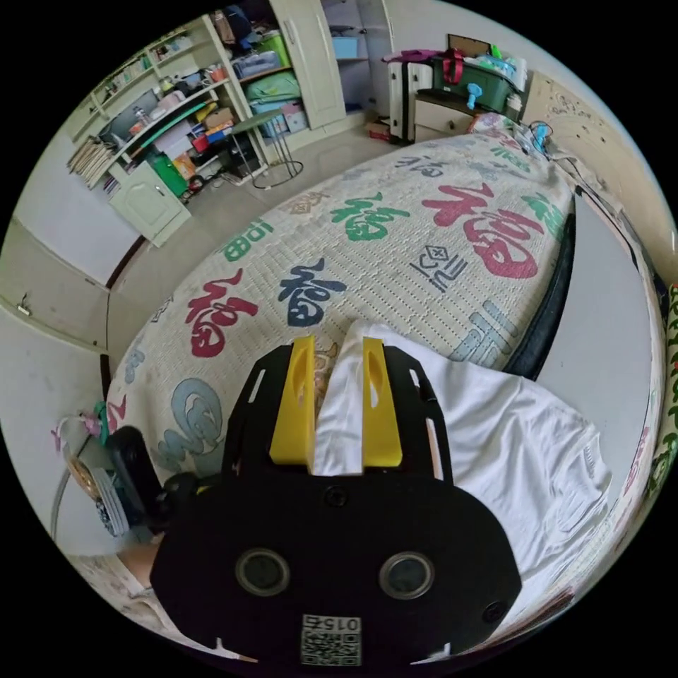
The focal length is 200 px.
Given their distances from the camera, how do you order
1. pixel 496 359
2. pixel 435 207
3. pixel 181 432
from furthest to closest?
pixel 435 207 → pixel 181 432 → pixel 496 359

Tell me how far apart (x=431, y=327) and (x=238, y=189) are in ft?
6.732

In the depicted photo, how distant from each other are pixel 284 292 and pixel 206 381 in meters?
0.177

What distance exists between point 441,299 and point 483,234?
17.5 centimetres

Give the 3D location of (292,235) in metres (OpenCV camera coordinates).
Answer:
(-0.082, -0.188, 0.312)

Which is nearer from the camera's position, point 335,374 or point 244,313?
point 335,374

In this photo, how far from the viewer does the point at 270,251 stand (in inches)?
12.12

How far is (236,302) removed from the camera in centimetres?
28.4

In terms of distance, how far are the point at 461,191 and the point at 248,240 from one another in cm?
45.3

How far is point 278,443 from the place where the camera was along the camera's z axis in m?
0.063

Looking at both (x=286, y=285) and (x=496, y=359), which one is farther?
(x=286, y=285)

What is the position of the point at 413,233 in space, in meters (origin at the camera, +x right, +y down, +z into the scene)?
(0.118, -0.174, 0.276)

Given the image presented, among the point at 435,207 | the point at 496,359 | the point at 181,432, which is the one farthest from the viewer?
the point at 435,207

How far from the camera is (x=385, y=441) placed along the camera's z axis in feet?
0.208

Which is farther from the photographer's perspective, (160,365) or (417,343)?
(160,365)

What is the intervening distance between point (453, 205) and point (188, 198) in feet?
8.364

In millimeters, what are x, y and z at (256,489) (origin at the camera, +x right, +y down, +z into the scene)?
(-23, 41, 44)

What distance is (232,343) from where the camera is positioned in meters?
0.265

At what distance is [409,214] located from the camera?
0.291 metres

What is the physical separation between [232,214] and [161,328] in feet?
4.747

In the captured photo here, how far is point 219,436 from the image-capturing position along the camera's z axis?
22.9cm

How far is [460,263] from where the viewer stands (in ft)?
0.807

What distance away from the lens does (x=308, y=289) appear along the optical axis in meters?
0.270
